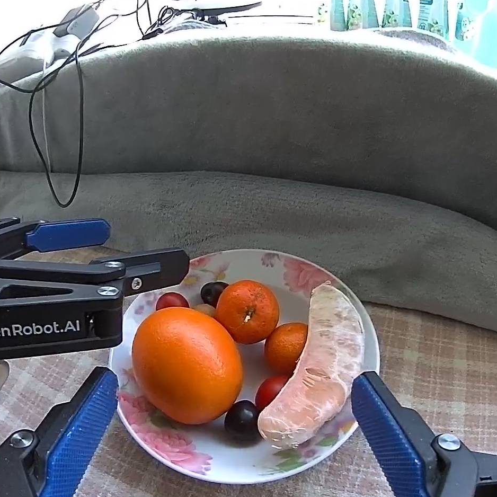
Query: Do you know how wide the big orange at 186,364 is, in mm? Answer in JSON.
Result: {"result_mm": 71}
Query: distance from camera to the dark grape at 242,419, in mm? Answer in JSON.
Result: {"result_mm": 178}
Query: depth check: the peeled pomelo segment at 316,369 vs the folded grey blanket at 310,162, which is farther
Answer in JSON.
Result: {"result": "folded grey blanket"}
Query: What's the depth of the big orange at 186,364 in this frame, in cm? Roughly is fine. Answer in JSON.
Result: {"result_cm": 17}
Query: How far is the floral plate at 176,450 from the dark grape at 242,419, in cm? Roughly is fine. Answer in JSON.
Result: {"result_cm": 4}
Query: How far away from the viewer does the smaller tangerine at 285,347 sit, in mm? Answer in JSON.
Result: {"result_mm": 200}
